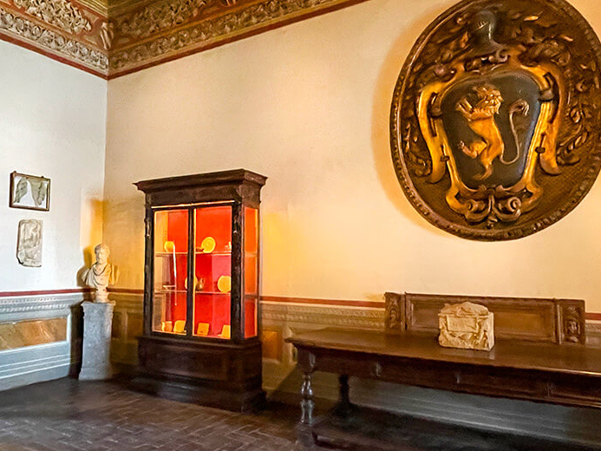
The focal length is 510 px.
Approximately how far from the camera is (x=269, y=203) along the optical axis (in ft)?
18.7

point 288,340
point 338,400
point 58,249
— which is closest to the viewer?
point 288,340

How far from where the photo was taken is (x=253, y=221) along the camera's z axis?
5590mm

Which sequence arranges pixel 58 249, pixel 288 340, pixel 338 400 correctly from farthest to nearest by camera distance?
1. pixel 58 249
2. pixel 338 400
3. pixel 288 340

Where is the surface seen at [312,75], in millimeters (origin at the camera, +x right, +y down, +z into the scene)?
(107, -1652, 5577)

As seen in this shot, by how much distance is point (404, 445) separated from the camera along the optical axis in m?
4.07

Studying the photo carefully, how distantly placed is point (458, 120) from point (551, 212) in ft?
3.60

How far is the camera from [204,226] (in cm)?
555

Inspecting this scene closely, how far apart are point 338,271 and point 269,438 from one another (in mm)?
1763

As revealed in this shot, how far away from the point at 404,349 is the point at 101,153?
4.92m

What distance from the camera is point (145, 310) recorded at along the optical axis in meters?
5.74

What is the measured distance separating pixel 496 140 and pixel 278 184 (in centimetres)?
218

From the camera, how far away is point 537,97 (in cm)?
461

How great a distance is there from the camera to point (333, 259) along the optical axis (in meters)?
5.34

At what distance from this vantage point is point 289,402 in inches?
212

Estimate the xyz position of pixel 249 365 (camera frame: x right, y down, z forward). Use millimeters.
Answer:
(-557, 1454, 5291)

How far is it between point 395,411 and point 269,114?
132 inches

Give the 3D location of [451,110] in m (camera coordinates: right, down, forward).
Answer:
(1.35, -1.06, 4.89)

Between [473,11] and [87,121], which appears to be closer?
[473,11]

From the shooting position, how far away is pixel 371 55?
17.3 ft

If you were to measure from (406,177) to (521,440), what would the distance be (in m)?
2.38

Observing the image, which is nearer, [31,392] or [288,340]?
[288,340]

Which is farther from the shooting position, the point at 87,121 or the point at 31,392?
the point at 87,121
